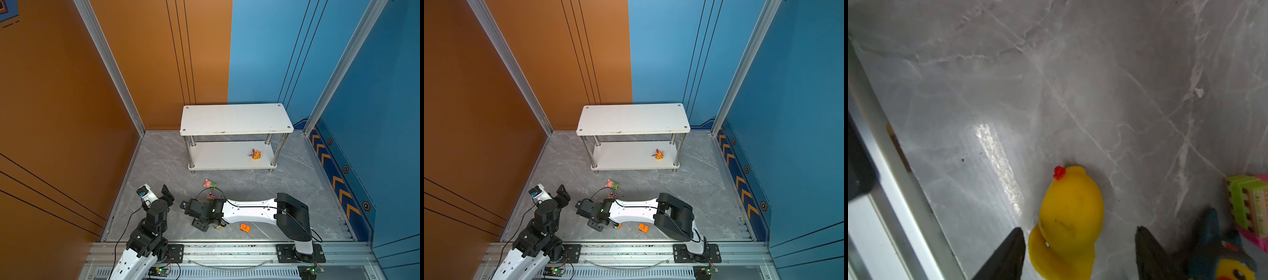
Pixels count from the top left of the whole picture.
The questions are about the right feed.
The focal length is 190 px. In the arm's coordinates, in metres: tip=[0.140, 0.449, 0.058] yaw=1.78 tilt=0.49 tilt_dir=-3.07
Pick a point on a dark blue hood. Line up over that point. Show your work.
Dark blue hood: pixel (1203, 260)
Going straight down, the gripper lands at: (1077, 233)
Gap right in the image ≈ 0.079 m
Gap up in the image ≈ -0.025 m
Image right, in the arm's axes = (cos(yaw), sin(yaw)) = (cos(1.78), sin(1.78)) = (-0.208, 0.978)
Image up, in the arm's axes = (-sin(yaw), cos(yaw)) = (-0.978, -0.208)
Move = gap right × image right + gap up × image up = 0.079 × (-0.208, 0.978) + (-0.025) × (-0.978, -0.208) = (0.008, 0.082) m
Target = tip + move = (0.140, 0.449) + (0.008, 0.082) = (0.148, 0.531) m
Length of the move = √(0.008² + 0.082²) = 0.082 m
Lined up to begin with (within 0.02 m)? 0.082 ≥ 0.02, so no
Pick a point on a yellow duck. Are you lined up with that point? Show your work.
Yellow duck: pixel (1069, 229)
Going straight down, the gripper lands at: (1077, 233)
Gap right in the image ≈ -0.003 m
Gap up in the image ≈ 0.003 m
Image right, in the arm's axes = (cos(yaw), sin(yaw)) = (cos(1.78), sin(1.78)) = (-0.208, 0.978)
Image up, in the arm's axes = (-sin(yaw), cos(yaw)) = (-0.978, -0.208)
Move = gap right × image right + gap up × image up = -0.003 × (-0.208, 0.978) + 0.003 × (-0.978, -0.208) = (-0.002, -0.004) m
Target = tip + move = (0.140, 0.449) + (-0.002, -0.004) = (0.138, 0.445) m
Length of the move = √((-0.002)² + (-0.004)²) = 0.004 m
Lined up (within 0.02 m)? 0.004 < 0.02, so yes
